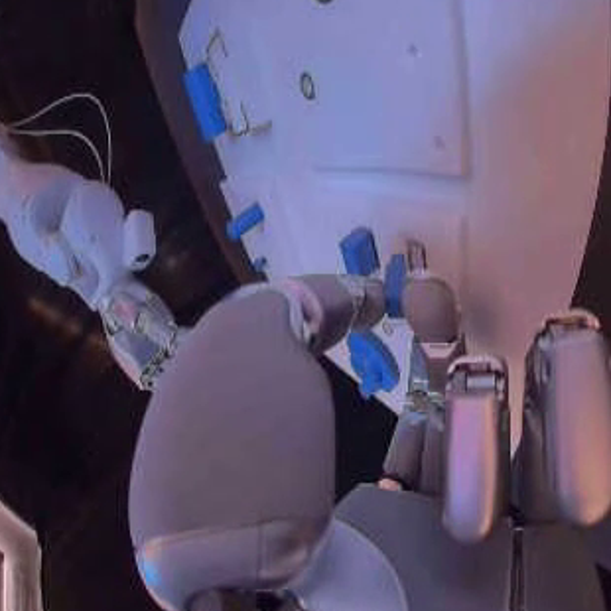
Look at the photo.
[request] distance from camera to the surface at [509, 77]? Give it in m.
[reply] 0.059 m from the camera.
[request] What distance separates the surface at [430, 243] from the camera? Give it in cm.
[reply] Roughly 12.1 cm from the viewpoint.
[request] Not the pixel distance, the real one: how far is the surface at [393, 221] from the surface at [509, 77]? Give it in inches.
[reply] It's about 3.3 in.
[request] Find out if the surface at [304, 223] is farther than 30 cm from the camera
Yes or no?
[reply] No
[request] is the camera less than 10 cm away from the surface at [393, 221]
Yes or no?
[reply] No
